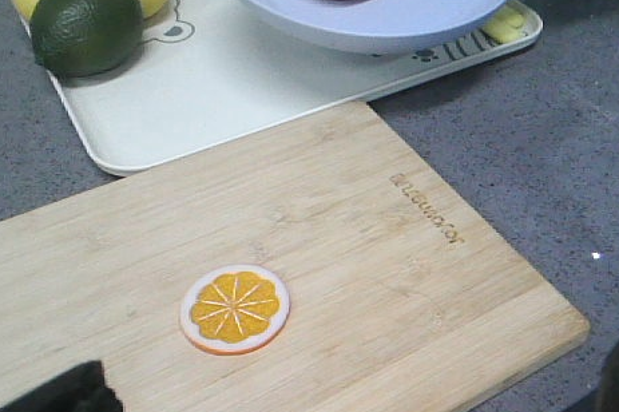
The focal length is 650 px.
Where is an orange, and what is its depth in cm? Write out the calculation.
Pixel: (235, 309)
Edges: (181, 309), (289, 309)
Apparent size = 289 - 181 = 108 px
Real size: about 5.7 cm
Distance from the camera = focal length * real size / apparent size = 650 * 5.7 / 108 = 34.3 cm
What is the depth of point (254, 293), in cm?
35.5
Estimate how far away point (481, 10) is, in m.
0.469
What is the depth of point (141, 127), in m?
0.469
